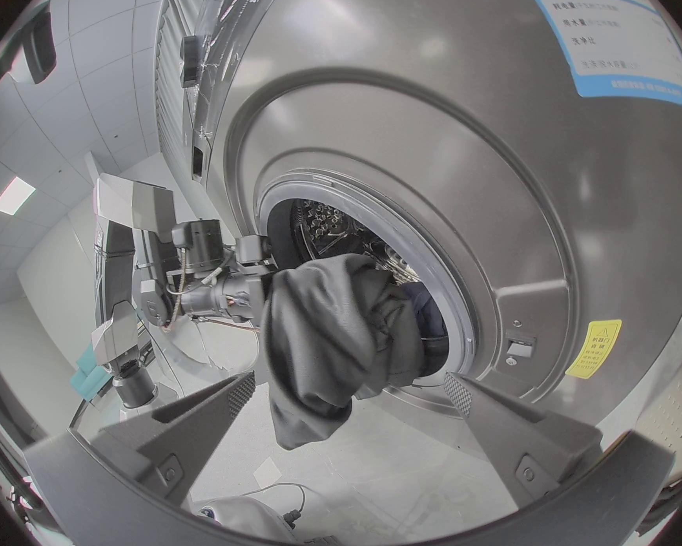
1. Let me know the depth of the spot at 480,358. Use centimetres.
13.7 centimetres.
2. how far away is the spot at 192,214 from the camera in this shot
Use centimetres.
304.8 centimetres.
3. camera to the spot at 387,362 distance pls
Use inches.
9.2 inches.
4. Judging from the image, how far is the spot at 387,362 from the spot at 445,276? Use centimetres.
15.9 centimetres.
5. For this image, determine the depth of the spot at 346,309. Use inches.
7.0 inches.
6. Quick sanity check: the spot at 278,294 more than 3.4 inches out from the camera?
Yep.
